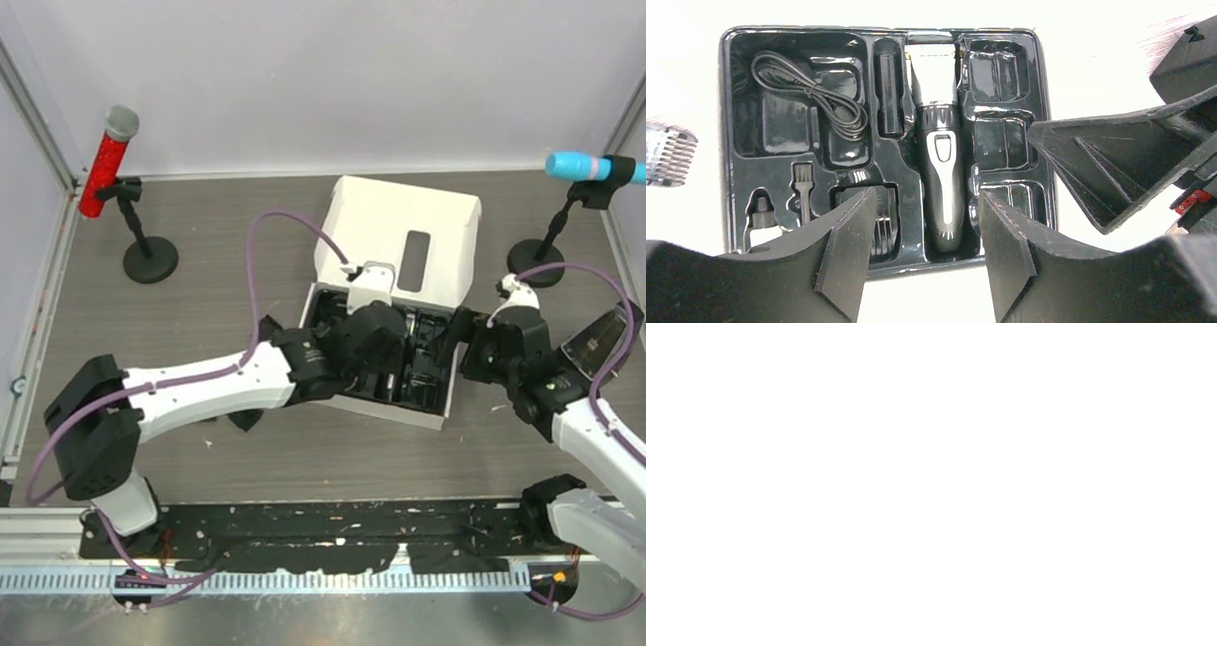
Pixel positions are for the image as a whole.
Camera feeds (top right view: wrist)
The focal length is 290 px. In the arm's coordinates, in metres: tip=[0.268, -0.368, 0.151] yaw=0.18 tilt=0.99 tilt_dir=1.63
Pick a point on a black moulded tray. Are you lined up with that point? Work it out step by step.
Black moulded tray: at (730, 134)
Where the gripper would land if lowered vertically: (907, 195)
Gap right in the picture ≈ -0.128 m
Gap up in the picture ≈ 0.044 m
Picture right, in the arm's axes = (cos(yaw), sin(yaw)) = (cos(0.18), sin(0.18)) = (0.984, 0.179)
Picture up, in the arm's axes = (-sin(yaw), cos(yaw)) = (-0.179, 0.984)
Move = gap right × picture right + gap up × picture up = -0.128 × (0.984, 0.179) + 0.044 × (-0.179, 0.984) = (-0.134, 0.020) m
Goal = tip + move = (0.268, -0.368) + (-0.134, 0.020) = (0.134, -0.348) m
Distance to move = √((-0.134)² + 0.020²) = 0.135 m
Lined up (within 0.02 m)? 0.135 ≥ 0.02, so no
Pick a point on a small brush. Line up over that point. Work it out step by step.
Small brush: at (802, 191)
Where the gripper would land if lowered vertically: (907, 195)
Gap right in the picture ≈ -0.078 m
Gap up in the picture ≈ 0.003 m
Picture right, in the arm's axes = (cos(yaw), sin(yaw)) = (cos(0.18), sin(0.18)) = (0.984, 0.179)
Picture up, in the arm's axes = (-sin(yaw), cos(yaw)) = (-0.179, 0.984)
Move = gap right × picture right + gap up × picture up = -0.078 × (0.984, 0.179) + 0.003 × (-0.179, 0.984) = (-0.077, -0.011) m
Goal = tip + move = (0.268, -0.368) + (-0.077, -0.011) = (0.191, -0.379) m
Distance to move = √((-0.077)² + (-0.011)²) = 0.078 m
Already lined up (within 0.02 m)? 0.078 ≥ 0.02, so no
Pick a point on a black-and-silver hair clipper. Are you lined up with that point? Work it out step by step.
Black-and-silver hair clipper: at (939, 154)
Where the gripper would land if lowered vertically: (907, 195)
Gap right in the picture ≈ 0.025 m
Gap up in the picture ≈ 0.033 m
Picture right, in the arm's axes = (cos(yaw), sin(yaw)) = (cos(0.18), sin(0.18)) = (0.984, 0.179)
Picture up, in the arm's axes = (-sin(yaw), cos(yaw)) = (-0.179, 0.984)
Move = gap right × picture right + gap up × picture up = 0.025 × (0.984, 0.179) + 0.033 × (-0.179, 0.984) = (0.019, 0.037) m
Goal = tip + move = (0.268, -0.368) + (0.019, 0.037) = (0.287, -0.331) m
Distance to move = √(0.019² + 0.037²) = 0.042 m
Lined up (within 0.02 m)? 0.042 ≥ 0.02, so no
